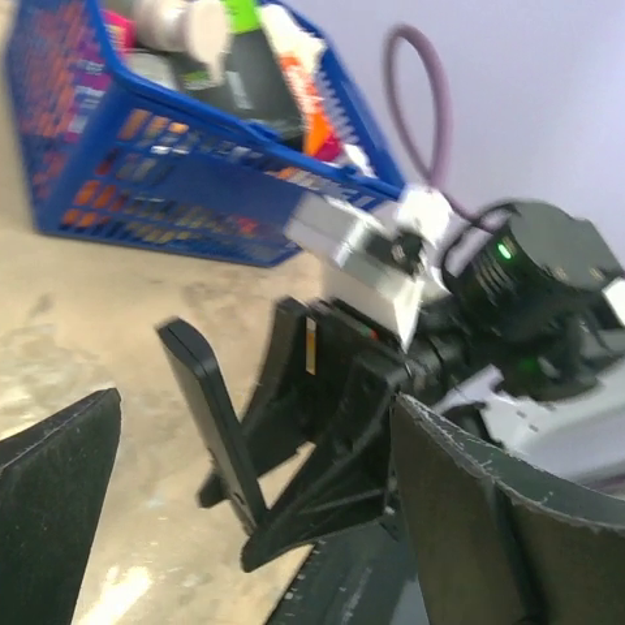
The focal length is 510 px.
**Where would you grab the remote control at (207, 404), its left or right side, to pull it out toward the nearest side edge of the image?**
Left

**Would the remote control at (207, 404) be in the half of this photo touching the neighbouring image if the neighbour went on the left?**
Yes

**Would you be wrong to say the blue basket at (64, 182) is in neither the centre nor the left of the picture?**
Yes

